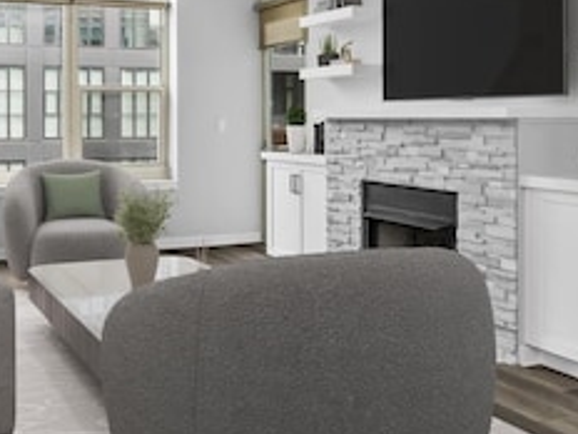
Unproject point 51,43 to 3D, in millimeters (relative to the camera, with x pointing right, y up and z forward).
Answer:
(-2101, 1522, 6581)

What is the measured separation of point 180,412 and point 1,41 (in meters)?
5.43

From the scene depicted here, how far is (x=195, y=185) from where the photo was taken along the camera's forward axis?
7.09 metres

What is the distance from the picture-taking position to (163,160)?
7.14 meters

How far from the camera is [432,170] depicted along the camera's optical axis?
14.6ft

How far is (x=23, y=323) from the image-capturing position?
4328mm

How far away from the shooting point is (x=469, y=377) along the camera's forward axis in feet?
6.52

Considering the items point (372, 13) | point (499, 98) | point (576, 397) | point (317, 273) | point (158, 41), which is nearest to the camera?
point (317, 273)

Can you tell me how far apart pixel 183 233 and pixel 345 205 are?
2.30 meters

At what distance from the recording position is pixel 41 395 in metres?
3.29

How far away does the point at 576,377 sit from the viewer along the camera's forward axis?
13.0 feet

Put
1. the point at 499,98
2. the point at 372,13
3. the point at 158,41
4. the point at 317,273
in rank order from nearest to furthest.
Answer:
the point at 317,273 → the point at 499,98 → the point at 372,13 → the point at 158,41

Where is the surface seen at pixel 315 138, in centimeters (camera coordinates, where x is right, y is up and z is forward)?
(18, 61, 610)

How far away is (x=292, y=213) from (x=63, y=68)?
8.03ft

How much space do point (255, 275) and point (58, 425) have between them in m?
1.61

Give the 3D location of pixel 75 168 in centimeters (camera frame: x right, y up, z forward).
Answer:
(-158, 36, 564)

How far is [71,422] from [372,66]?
353 cm

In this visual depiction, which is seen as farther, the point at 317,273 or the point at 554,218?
the point at 554,218

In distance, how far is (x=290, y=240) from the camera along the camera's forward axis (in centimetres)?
607

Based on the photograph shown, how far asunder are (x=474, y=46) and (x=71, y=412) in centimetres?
301

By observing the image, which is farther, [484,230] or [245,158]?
[245,158]

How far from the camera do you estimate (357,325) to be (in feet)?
5.88
